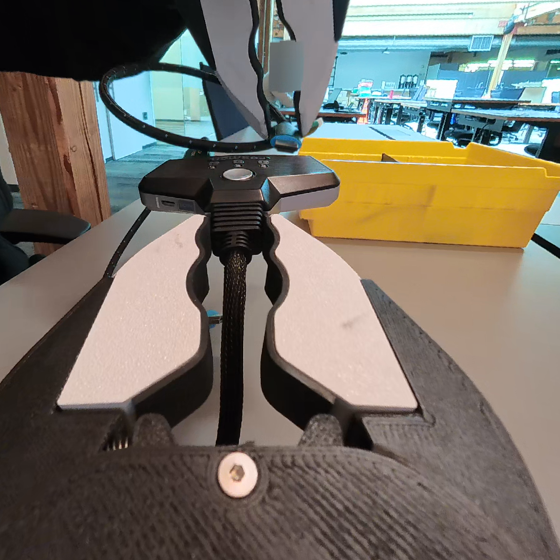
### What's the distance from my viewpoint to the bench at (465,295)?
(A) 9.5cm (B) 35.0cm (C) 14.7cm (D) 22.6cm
B

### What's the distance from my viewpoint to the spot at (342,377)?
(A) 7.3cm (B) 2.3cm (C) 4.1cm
A

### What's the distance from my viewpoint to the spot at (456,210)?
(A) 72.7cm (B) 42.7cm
B

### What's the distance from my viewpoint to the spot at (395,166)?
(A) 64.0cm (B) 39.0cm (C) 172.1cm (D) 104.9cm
B

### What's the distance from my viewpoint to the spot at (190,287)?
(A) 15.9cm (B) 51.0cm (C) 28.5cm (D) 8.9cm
D

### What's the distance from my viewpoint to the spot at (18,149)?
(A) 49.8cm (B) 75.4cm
B

